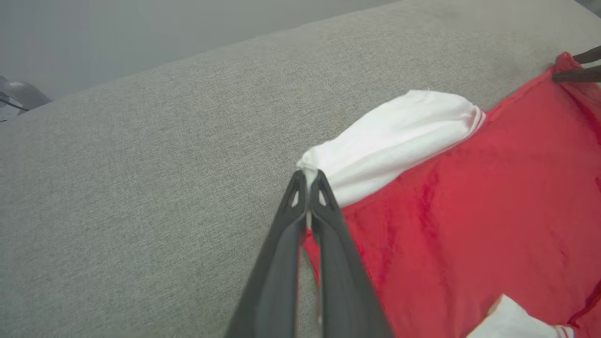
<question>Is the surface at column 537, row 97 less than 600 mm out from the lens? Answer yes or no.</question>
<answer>Yes.</answer>
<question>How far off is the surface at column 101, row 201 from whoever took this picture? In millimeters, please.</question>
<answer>170 mm, roughly.</answer>
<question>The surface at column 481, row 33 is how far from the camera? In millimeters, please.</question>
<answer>Around 300 mm.</answer>
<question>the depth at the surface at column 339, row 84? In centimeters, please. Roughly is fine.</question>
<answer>23 cm.</answer>
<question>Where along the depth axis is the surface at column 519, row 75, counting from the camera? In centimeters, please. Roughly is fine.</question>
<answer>I'd estimate 26 cm.</answer>
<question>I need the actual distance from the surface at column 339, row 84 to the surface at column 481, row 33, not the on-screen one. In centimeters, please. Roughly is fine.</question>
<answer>roughly 24 cm</answer>
